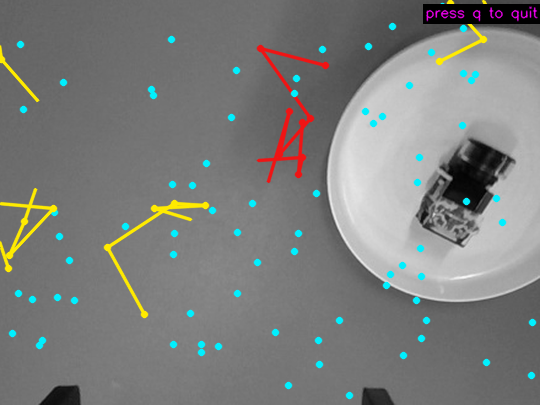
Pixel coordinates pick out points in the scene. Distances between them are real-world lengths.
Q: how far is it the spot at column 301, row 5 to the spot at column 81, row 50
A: ~16.3 cm
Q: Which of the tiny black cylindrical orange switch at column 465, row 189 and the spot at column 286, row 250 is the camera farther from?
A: the spot at column 286, row 250
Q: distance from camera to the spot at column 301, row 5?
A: ~33.5 cm
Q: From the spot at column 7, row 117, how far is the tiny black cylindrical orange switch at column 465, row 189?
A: ~34.3 cm
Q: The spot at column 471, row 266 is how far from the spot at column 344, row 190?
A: ~11.0 cm
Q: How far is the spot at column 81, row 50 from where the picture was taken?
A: ~35.4 cm
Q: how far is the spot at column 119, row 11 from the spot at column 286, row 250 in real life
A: ~21.4 cm
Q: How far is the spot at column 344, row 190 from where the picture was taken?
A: ~35.0 cm
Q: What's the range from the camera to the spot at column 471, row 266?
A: ~35.3 cm
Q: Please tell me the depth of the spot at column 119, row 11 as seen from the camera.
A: ~34.6 cm
